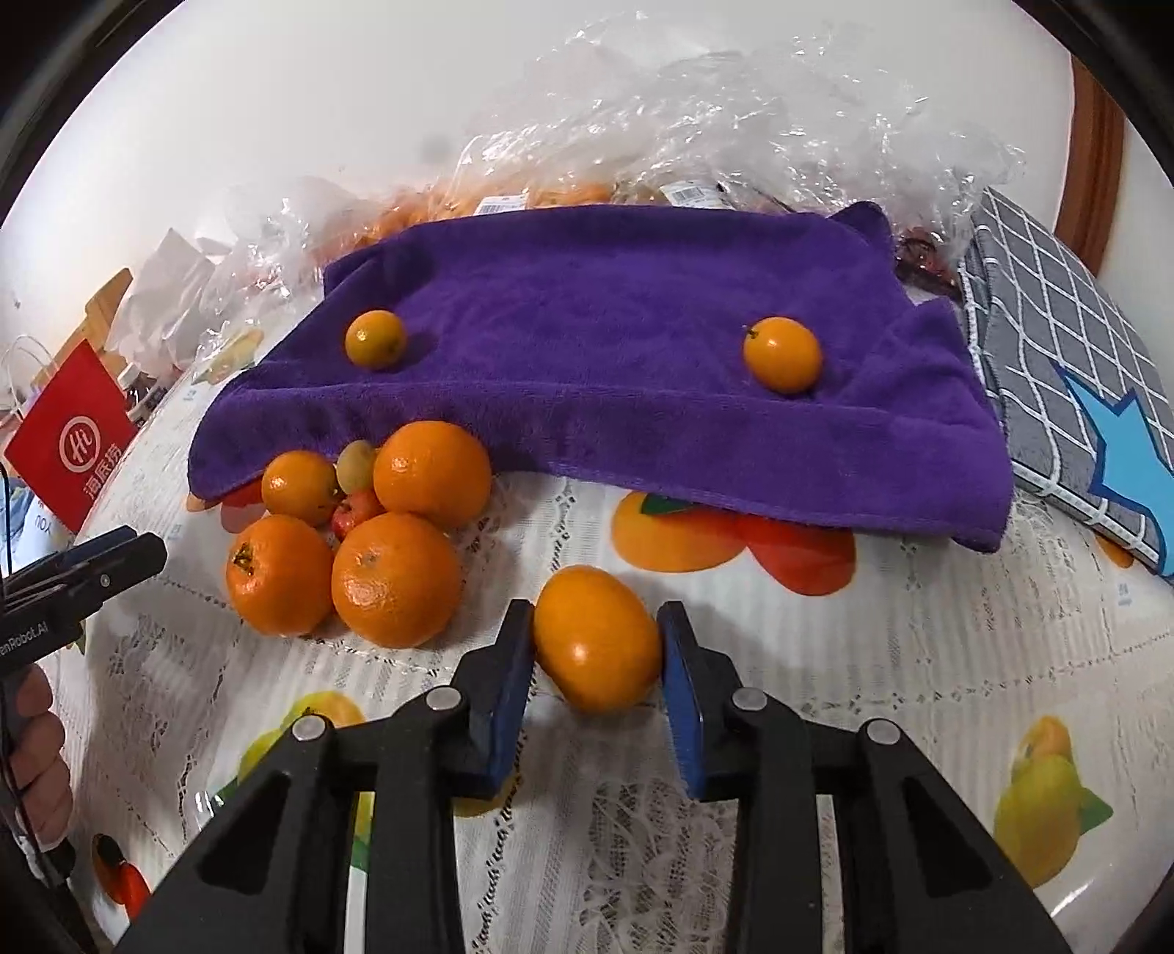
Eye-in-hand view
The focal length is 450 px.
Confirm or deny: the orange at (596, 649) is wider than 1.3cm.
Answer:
yes
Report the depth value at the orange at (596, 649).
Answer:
9.6cm
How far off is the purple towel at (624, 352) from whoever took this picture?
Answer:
20.2cm
